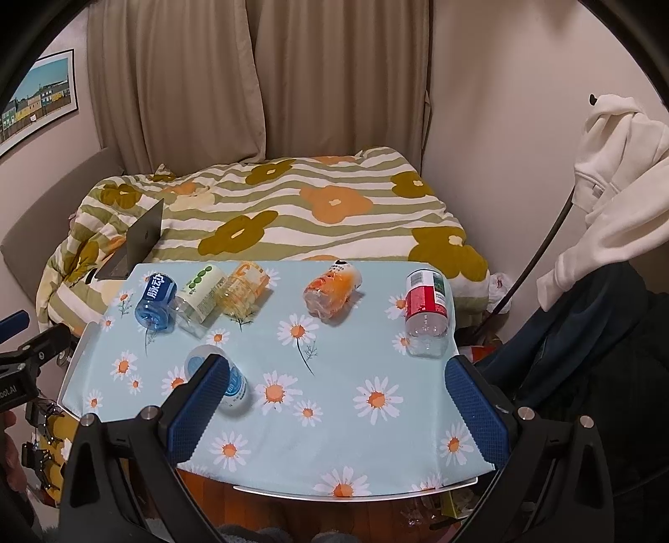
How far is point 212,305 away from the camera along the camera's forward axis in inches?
15.30

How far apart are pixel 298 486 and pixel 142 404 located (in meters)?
0.26

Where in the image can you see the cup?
[232, 382]

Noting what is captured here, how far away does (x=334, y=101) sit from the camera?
124.6 cm

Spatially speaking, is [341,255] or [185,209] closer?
[341,255]

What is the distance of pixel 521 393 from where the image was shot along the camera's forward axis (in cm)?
34.6

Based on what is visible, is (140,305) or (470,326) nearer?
(140,305)

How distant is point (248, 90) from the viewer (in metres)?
1.03

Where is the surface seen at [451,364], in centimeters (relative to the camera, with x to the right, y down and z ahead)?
(5.4, 3.7, 10.7)

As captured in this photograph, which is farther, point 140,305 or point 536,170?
point 536,170

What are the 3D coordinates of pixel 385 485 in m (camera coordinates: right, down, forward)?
(0.058, 0.235, 0.229)

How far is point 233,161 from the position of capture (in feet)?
4.57

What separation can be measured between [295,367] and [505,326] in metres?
0.84

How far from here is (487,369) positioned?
1.403 ft

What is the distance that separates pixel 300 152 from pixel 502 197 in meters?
1.21

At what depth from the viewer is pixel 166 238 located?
896 mm

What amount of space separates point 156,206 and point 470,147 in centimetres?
134.8

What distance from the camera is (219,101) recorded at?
108.7 centimetres
